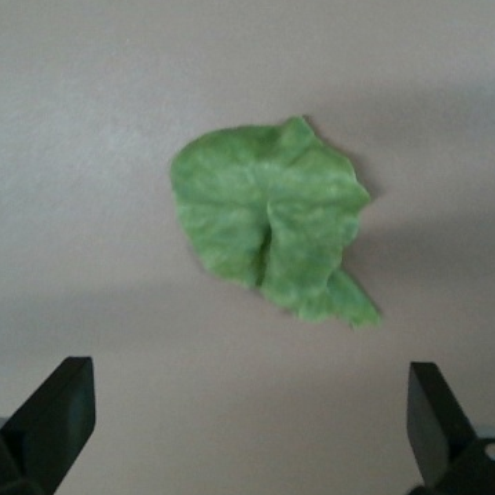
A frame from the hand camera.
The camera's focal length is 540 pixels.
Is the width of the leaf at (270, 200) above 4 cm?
yes
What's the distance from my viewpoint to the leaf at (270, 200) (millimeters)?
295 mm
